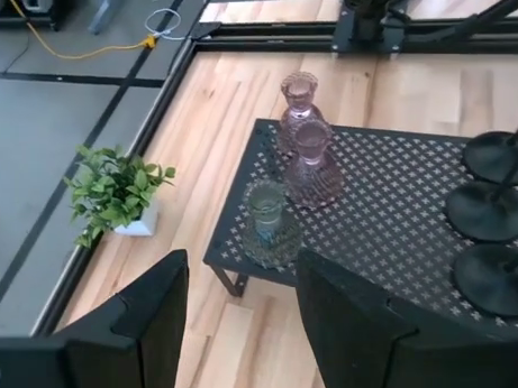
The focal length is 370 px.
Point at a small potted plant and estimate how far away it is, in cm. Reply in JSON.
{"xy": [114, 184], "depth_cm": 50.9}
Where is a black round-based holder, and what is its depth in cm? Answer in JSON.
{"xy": [491, 151], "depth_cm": 38.6}
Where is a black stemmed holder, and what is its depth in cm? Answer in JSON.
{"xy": [498, 280], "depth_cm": 31.8}
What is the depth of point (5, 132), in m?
2.300
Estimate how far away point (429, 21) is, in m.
0.674
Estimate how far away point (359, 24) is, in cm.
67.0
